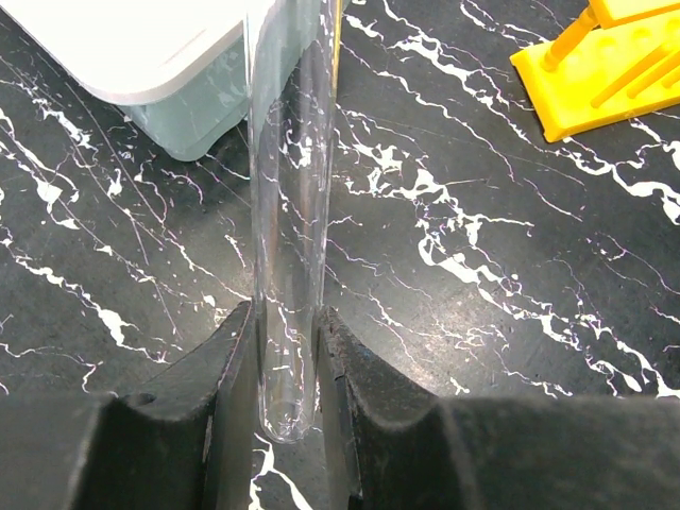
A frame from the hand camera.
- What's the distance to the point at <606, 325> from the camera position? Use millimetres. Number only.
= 354
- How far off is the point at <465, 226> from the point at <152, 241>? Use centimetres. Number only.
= 23.1
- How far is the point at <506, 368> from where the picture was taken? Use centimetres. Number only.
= 33.7
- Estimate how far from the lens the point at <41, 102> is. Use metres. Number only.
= 0.328
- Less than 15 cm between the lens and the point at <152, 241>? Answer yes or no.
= no
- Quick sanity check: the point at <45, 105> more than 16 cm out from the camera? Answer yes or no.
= yes
